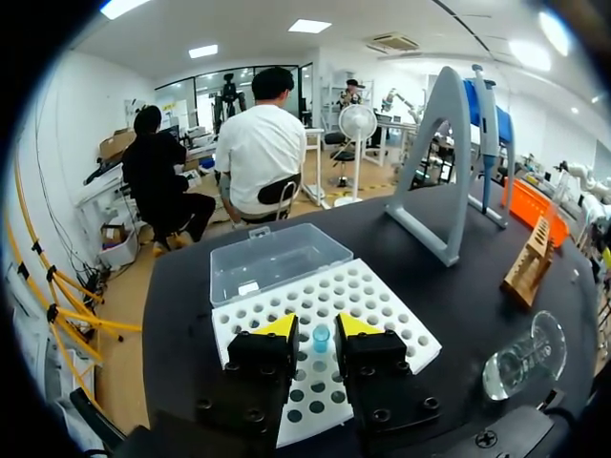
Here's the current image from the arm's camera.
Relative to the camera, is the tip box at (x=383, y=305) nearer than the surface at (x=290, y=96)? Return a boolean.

True

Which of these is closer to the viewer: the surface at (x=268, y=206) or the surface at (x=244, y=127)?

The surface at (x=244, y=127).

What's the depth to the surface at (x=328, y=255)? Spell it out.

Twenty-three centimetres.

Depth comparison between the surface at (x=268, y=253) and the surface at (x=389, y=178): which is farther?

The surface at (x=389, y=178).

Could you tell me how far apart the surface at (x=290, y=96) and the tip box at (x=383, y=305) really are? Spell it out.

Six hundred ten centimetres.

